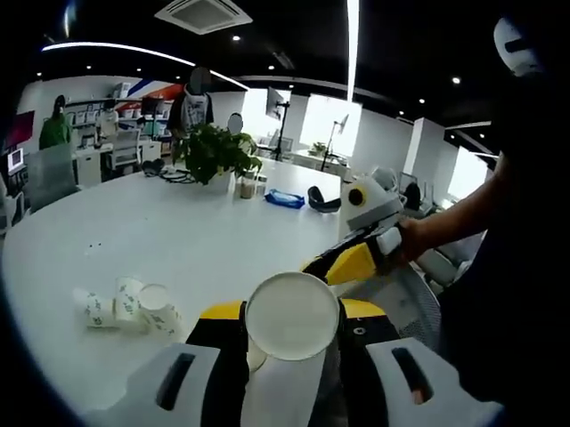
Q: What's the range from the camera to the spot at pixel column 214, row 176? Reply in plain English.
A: The spot at pixel column 214, row 176 appears at a camera distance of 0.77 metres.
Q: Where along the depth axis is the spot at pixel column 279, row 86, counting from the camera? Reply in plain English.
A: In camera coordinates, the spot at pixel column 279, row 86 has a depth of 5.07 metres.
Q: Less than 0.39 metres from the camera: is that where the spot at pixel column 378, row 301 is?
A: Yes
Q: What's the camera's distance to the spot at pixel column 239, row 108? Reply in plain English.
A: In camera coordinates, the spot at pixel column 239, row 108 has a depth of 5.39 metres.
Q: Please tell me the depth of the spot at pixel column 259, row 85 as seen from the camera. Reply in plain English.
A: In camera coordinates, the spot at pixel column 259, row 85 has a depth of 5.15 metres.
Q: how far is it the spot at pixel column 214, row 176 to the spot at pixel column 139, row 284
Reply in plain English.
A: The direct distance between the spot at pixel column 214, row 176 and the spot at pixel column 139, row 284 works out to 0.62 metres.
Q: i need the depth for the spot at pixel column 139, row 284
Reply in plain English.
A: Looking through the camera, the spot at pixel column 139, row 284 is about 0.22 metres away.
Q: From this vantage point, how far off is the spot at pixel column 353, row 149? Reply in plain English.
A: The spot at pixel column 353, row 149 is at a depth of 5.22 metres.
